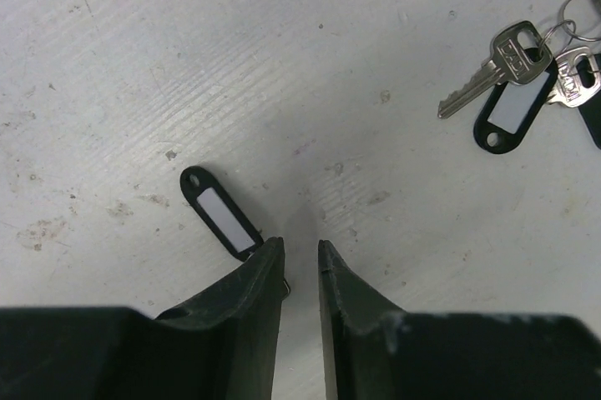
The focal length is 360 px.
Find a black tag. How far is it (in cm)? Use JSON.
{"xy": [505, 118], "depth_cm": 16.2}
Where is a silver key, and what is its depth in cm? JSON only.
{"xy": [510, 67], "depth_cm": 15.6}
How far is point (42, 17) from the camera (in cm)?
13.5
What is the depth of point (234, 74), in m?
0.15
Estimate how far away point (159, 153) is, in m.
0.15
